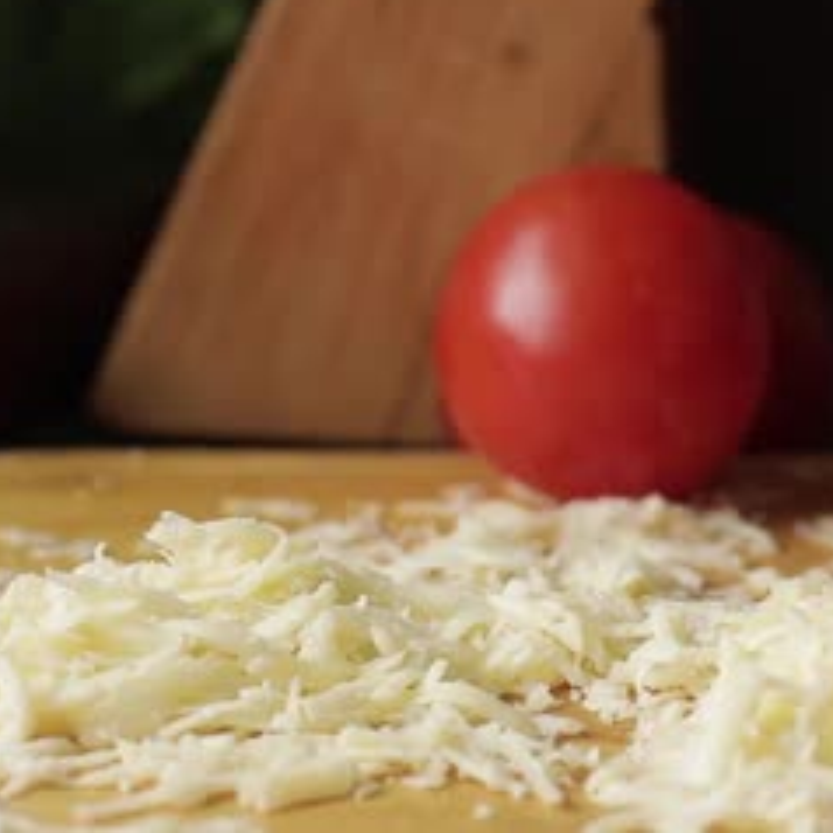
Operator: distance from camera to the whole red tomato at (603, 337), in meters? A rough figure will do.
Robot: That's 0.73 m.
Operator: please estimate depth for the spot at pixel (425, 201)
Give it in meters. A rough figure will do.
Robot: 0.84 m from the camera.
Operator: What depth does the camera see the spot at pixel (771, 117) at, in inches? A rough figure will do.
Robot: It's roughly 39 in from the lens.
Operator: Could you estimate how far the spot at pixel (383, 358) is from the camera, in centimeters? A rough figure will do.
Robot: The depth is 85 cm.
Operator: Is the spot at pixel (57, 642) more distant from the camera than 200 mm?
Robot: yes
